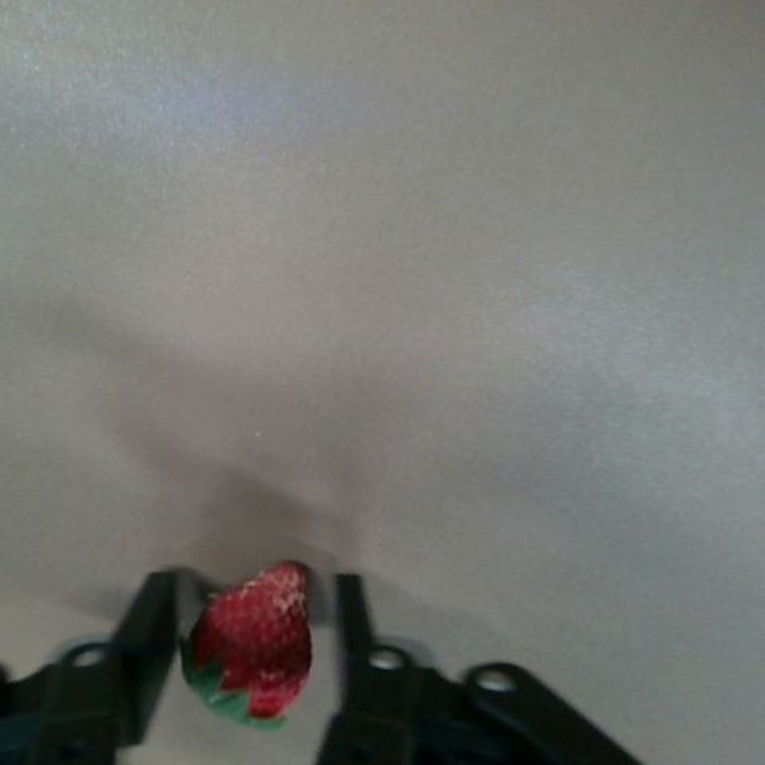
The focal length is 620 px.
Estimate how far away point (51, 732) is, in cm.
8.8
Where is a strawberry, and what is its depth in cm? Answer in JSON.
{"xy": [247, 652], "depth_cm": 14.2}
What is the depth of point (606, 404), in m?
0.156
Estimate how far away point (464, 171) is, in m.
0.145
